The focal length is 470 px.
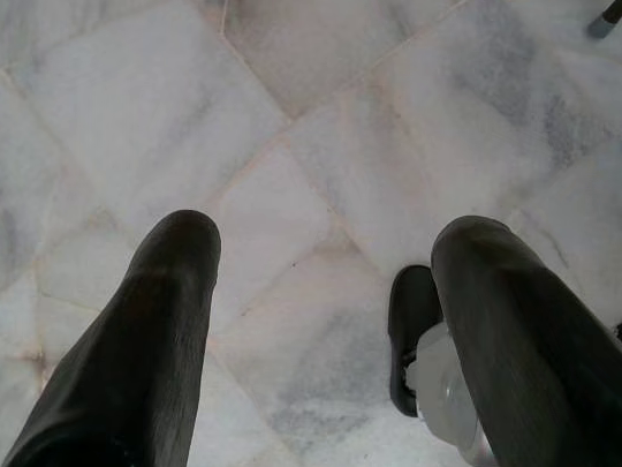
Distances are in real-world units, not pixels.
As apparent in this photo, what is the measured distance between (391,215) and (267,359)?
26.1 centimetres

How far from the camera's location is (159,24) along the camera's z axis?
2.229 feet

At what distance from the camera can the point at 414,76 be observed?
0.65 m

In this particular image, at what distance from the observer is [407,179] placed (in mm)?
648

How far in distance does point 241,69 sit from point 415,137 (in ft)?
0.87

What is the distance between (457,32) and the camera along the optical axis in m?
0.65

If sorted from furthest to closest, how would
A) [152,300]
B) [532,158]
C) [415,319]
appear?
[532,158]
[415,319]
[152,300]

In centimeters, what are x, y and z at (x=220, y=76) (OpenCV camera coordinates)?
(-13.1, -22.7, 67.0)

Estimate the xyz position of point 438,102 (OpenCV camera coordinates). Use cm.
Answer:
(17.6, -18.2, 65.1)

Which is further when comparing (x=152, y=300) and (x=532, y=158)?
(x=532, y=158)

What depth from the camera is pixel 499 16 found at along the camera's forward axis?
65.0 centimetres

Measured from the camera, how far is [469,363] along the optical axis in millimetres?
87

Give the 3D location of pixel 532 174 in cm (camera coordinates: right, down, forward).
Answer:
(29.9, -7.9, 64.0)

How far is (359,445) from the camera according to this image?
637 mm

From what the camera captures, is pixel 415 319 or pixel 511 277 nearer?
pixel 511 277

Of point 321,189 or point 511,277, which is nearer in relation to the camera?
point 511,277

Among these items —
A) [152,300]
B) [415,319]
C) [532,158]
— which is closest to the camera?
[152,300]

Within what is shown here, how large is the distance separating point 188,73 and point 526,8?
19.08 inches

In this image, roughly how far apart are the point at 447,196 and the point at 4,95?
0.68 meters

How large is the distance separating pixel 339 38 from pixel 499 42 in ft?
0.72

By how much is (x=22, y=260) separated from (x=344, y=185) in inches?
19.30

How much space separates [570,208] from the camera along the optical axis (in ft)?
2.08

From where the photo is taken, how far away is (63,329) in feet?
2.21
